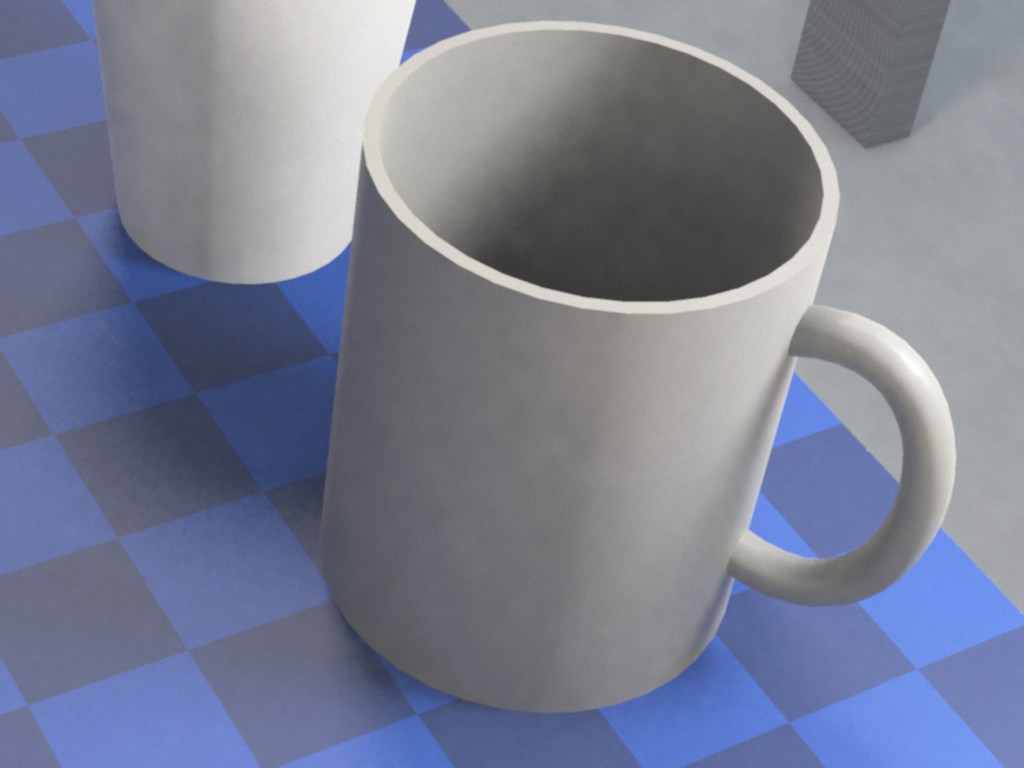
The mug near (x=573, y=423) vs point (x=697, y=40): is the first one farther from the camera? True or false?
=> false
What's the camera-distance offset of point (x=811, y=111) beyond point (x=613, y=116) in inches?
=> Point (x=811, y=111) is farther by 69.4 inches.
What's the camera depth reading for point (x=657, y=394) in inches?
=> Its depth is about 16.3 inches.
which is nearer, point (x=217, y=551) or point (x=829, y=288)
=> Point (x=217, y=551) is nearer.
How distant is the mug near (x=573, y=423) from point (x=217, y=551) in inches?
=> Straight line: 4.3 inches.
Depth reading at point (x=858, y=590) in inches?
=> Roughly 18.1 inches.
